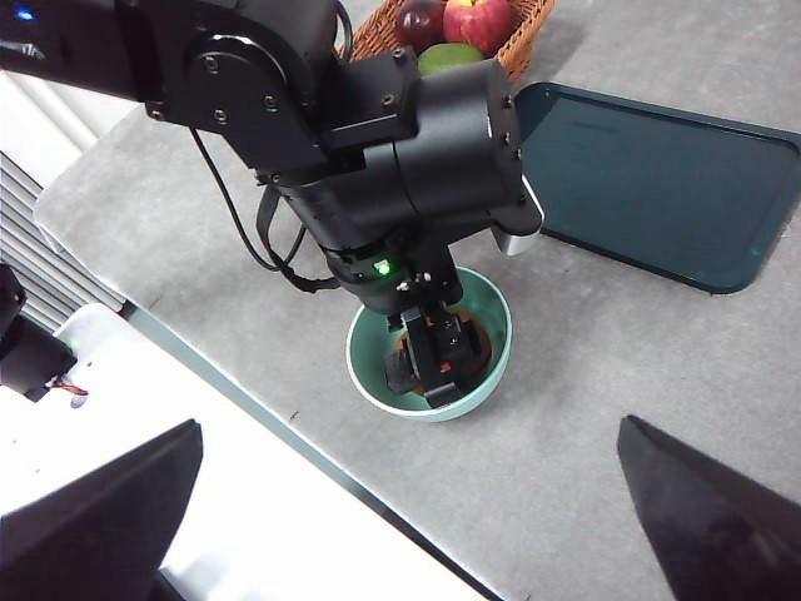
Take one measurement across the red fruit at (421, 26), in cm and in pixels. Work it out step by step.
True span ≈ 5.1 cm
Opposite edges: (396, 26), (442, 26)
Span in the image = 442 − 396 = 46 px
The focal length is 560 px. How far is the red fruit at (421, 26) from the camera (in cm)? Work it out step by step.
Distance from the camera = focal length × true span ÷ span in the image = 560 × 5.1 ÷ 46 = 62.1 cm
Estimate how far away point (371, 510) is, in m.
0.397
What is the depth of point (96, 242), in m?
0.654
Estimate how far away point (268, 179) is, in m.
0.263
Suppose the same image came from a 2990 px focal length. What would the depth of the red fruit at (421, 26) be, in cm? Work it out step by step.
Distance from the camera = focal length × true span ÷ span in the image = 2990 × 5.1 ÷ 46 = 331.5 cm
